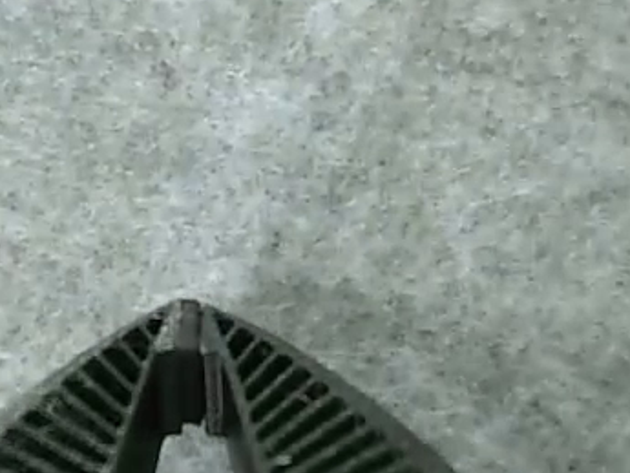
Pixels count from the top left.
Give me the depth of the spot at pixel x=134, y=172.
[A] 4.5 cm [B] 7.9 cm [C] 13.8 cm
-> [C]
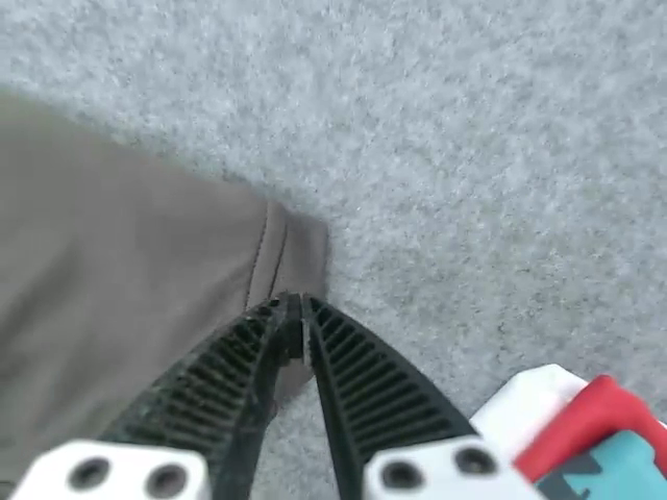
Give me the depth of the spot at pixel x=49, y=183.
[A] 16.0 cm [B] 8.3 cm [C] 30.8 cm [D] 4.3 cm
-> [A]
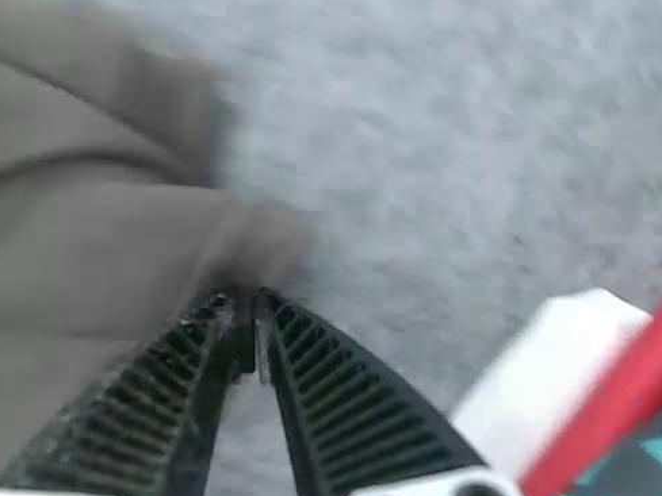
Give me the depth of the spot at pixel x=511, y=398.
[A] 28.2 cm [B] 14.6 cm
-> [B]
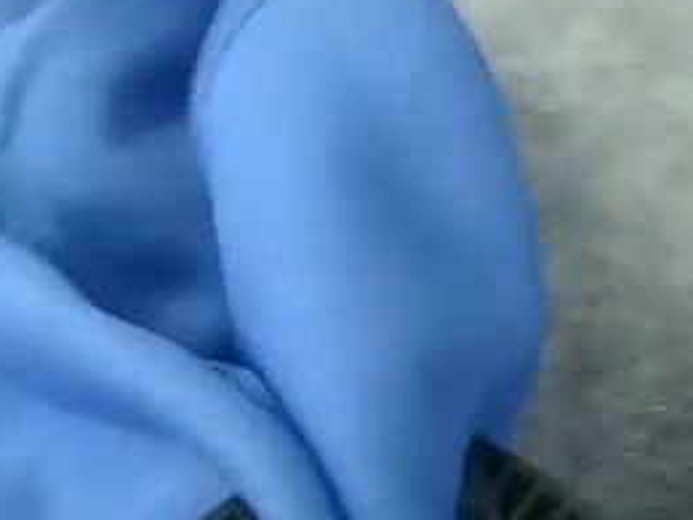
Give me the depth of the spot at pixel x=46, y=49.
[A] 31.6 cm [B] 7.7 cm [C] 15.6 cm
-> [C]
